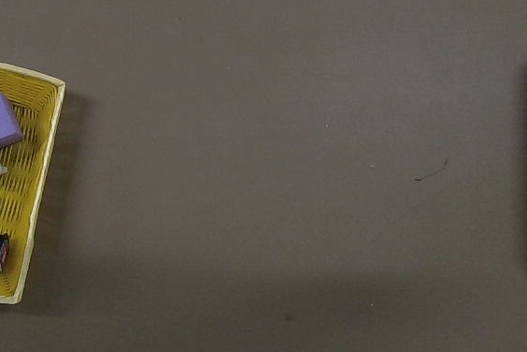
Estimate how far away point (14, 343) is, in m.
0.845
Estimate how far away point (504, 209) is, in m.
0.869
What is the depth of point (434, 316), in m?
0.851
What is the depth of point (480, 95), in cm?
89.2
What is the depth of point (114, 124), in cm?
88.4
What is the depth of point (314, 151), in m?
0.885
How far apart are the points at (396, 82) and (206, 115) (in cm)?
27.0
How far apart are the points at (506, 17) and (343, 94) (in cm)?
25.8
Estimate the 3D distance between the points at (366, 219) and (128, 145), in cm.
33.8
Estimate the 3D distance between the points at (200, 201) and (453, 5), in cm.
45.4
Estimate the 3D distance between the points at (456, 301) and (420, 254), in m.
0.076
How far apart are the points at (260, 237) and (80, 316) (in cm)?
26.1
